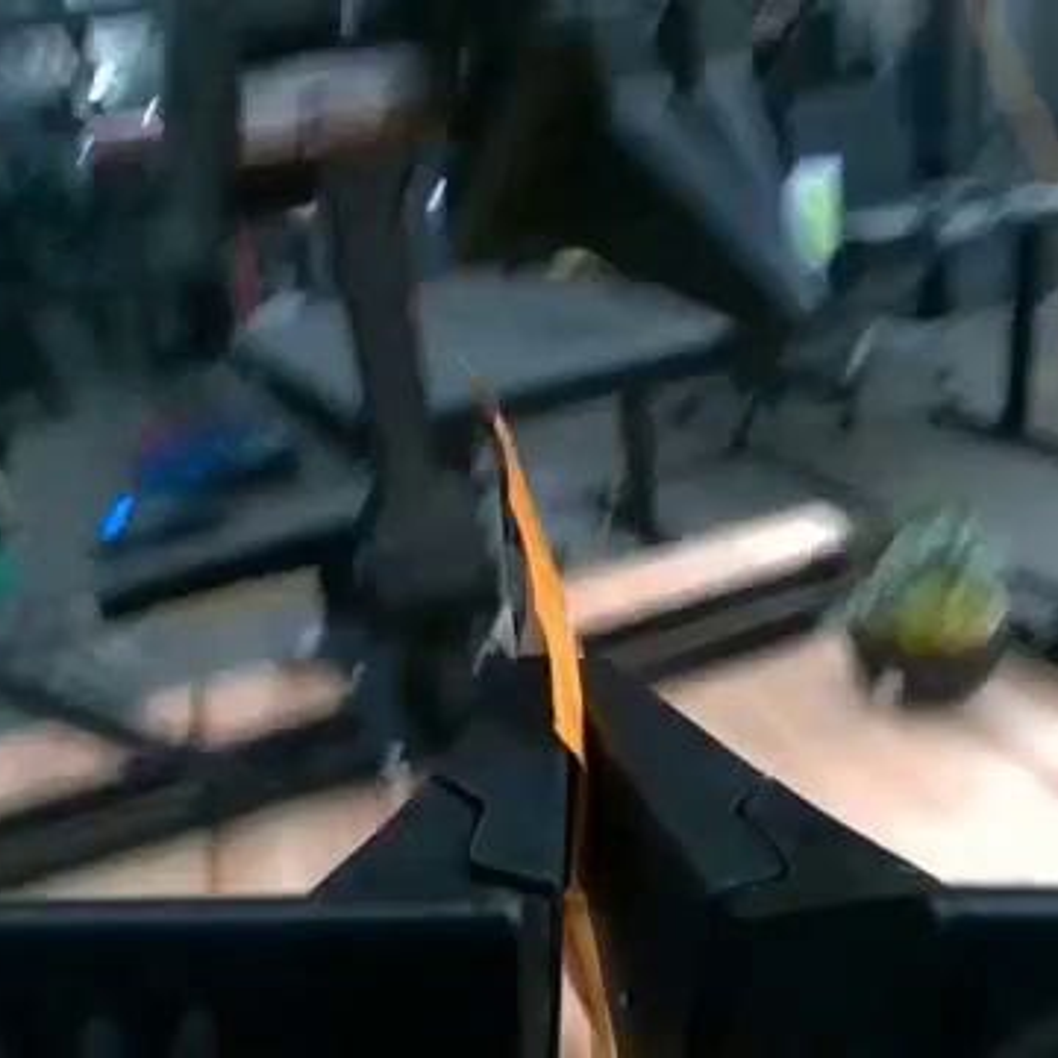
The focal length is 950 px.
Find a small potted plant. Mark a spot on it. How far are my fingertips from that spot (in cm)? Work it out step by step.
Where the fingertips would meet: pixel (581, 692), depth ≈ 10.9 cm
Small potted plant: pixel (924, 606), depth ≈ 56.6 cm
Forward = object depth − fingertip depth = 56.6 − 10.9 = 45.7 cm
Right of the fingertips ≈ 24.9 cm
Down from the fingertips ≈ 2.7 cm
Straight-line distance = √(forward² + right² + down²) = √(45.7² + 24.9² + 2.7²) = 52.1 cm
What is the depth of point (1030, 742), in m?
0.550
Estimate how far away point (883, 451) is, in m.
3.264
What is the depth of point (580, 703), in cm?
9.2
